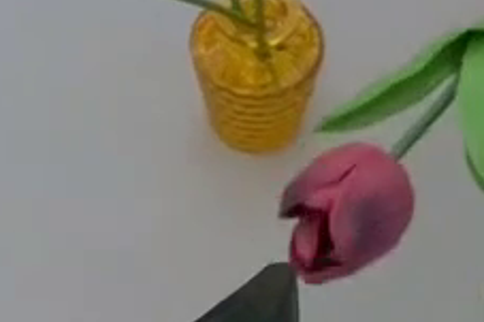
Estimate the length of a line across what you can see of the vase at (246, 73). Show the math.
Real size ≈ 6.9 cm
Endpoints: (200, 86), (323, 52)
Size in pixels = sqrt((323 - 200)^2 + (86 - 52)^2) = 128 px
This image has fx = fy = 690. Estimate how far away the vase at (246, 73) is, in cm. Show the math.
Distance = focal length * real size / size in pixels = 690 * 6.9 / 128 = 37.2 cm
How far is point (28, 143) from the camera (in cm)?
41.4
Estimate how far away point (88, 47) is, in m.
0.449
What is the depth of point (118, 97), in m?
0.435
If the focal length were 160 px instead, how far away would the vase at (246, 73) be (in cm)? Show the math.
Distance = focal length * real size / size in pixels = 160 * 6.9 / 128 = 8.6 cm
